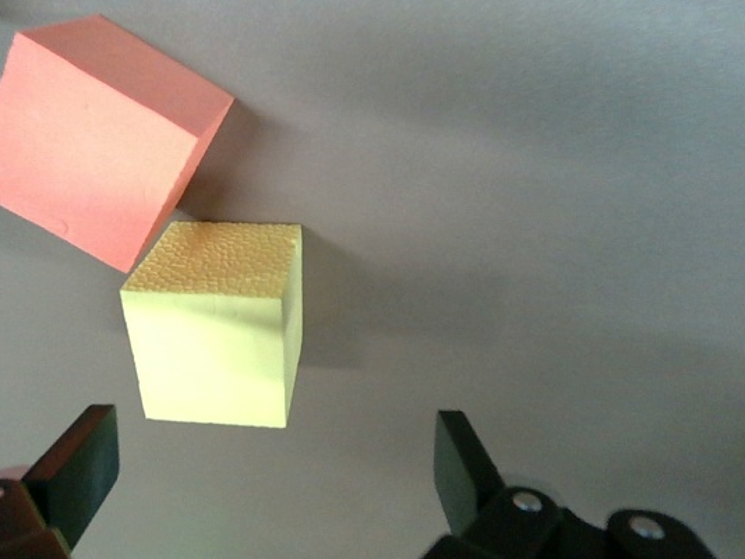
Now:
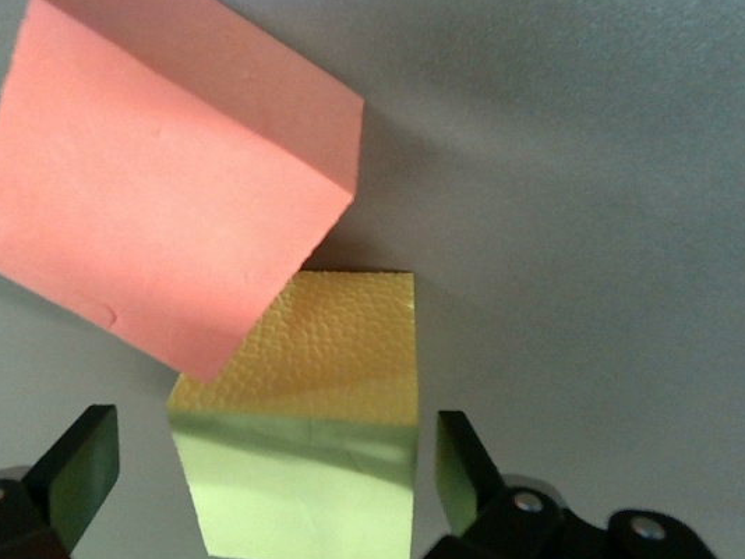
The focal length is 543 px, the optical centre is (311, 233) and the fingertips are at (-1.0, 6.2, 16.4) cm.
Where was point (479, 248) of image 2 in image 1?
[336, 201]
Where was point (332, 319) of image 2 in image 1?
[239, 248]
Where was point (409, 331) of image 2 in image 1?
[289, 254]
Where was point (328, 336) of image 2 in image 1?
[234, 256]
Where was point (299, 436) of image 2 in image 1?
[207, 306]
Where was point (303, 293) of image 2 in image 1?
[222, 234]
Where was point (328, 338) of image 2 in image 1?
[234, 257]
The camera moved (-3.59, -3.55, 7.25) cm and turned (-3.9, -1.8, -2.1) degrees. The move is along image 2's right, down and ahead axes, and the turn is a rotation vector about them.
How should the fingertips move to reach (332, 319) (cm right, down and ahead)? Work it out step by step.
In image 1: (239, 248)
Lens distortion: small
Corrected for the turn = (239, 248) rotated by (3.9, 1.8, 2.1) degrees = (256, 209)
Parallax in y = 209 − 319 = -110 px
Pixels from centre = 209 − 233 = -24 px
Depth = (focal length × move down − pixels from centre × move ahead) / parallax = (543 × (-3.55) − (-24) × 7.25) / (-110) = (-1927.65 − (-174)) / (-110) = -1753.65 / (-110) = 15.9 cm
Right of the camera = (x − centre x) × depth / focal length = (332 − 311) × 15.9 / 543 = 0.6 cm
Down from the camera = (y − centre y) × depth / focal length = (319 − 233) × 15.9 / 543 = 2.5 cm
Offset = (right, down, depth) − fingertips = (0.6, 2.5, 15.9) − (-1.0, 6.2, 16.4) = (1.6, -3.7, -0.5) cm
Between the fingers? no
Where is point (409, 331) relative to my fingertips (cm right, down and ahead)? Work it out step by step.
In image 1: (289, 254)
Lens distortion: small
Corrected for the turn = (289, 254) rotated by (3.9, 1.8, 2.1) degrees = (306, 217)
Parallax in y = 217 − 331 = -114 px
Pixels from centre = 217 − 233 = -16 px
Depth = (focal length × move down − pixels from centre × move ahead) / parallax = (543 × (-3.55) − (-16) × 7.25) / (-114) = (-1927.65 − (-116)) / (-114) = -1811.65 / (-114) = 15.9 cm
Right of the camera = (x − centre x) × depth / focal length = (409 − 311) × 15.9 / 543 = 2.9 cm
Down from the camera = (y − centre y) × depth / focal length = (331 − 233) × 15.9 / 543 = 2.9 cm
Offset = (right, down, depth) − fingertips = (2.9, 2.9, 15.9) − (-1.0, 6.2, 16.4) = (3.9, -3.3, -0.5) cm
Between the fingers? no
